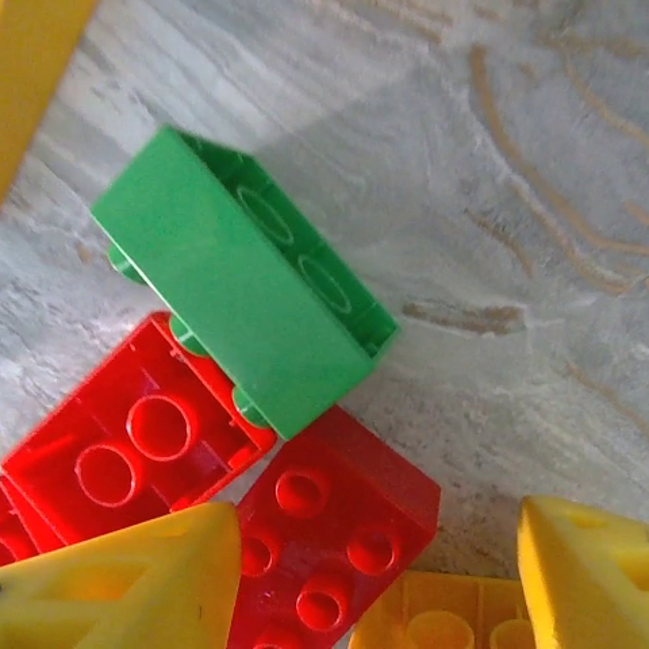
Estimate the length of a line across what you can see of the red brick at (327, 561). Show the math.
Physical size ~ 3.1 cm
Edges: (244, 497), (375, 598)
Apparent size = sqrt((375 - 244)**2 + (598 - 497)**2) = 165 px
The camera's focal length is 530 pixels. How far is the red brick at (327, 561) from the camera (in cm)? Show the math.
Distance = focal length * physical size / apparent size = 530 * 3.1 / 165 = 10.0 cm
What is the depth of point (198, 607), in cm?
7.3
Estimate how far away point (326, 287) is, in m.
0.092
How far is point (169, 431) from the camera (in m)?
0.101
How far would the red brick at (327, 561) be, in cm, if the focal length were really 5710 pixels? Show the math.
Distance = focal length * physical size / apparent size = 5710 * 3.1 / 165 = 107.3 cm
